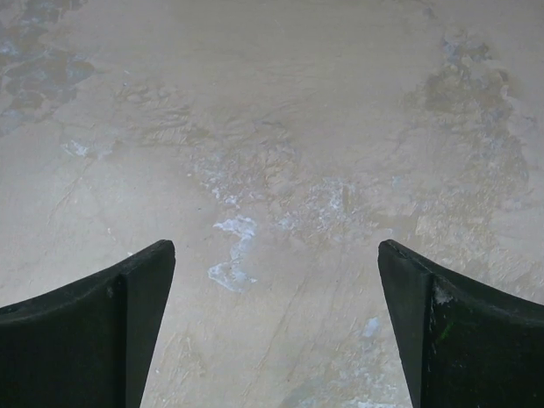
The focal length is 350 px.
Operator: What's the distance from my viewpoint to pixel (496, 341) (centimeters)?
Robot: Depth: 6.8 cm.
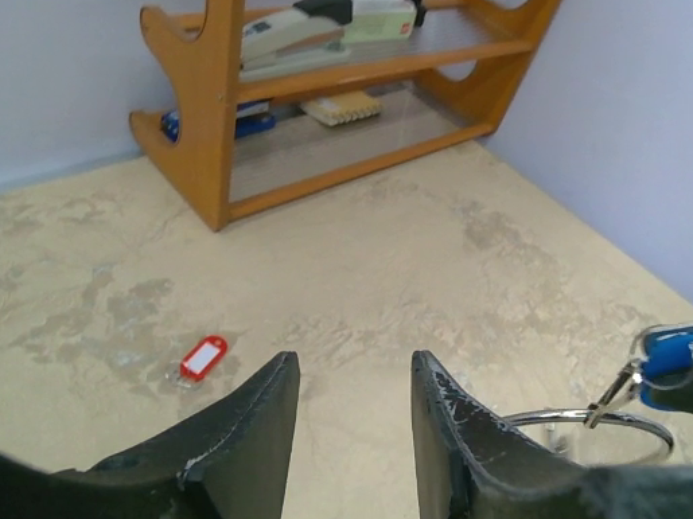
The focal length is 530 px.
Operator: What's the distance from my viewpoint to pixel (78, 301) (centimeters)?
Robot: Depth: 46.6 cm.
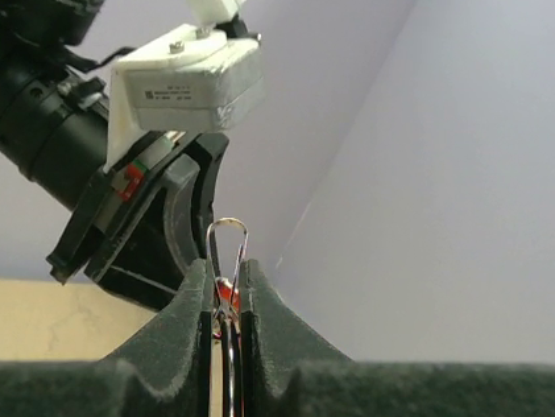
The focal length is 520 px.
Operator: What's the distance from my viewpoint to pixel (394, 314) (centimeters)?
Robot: Depth: 90.0 cm.
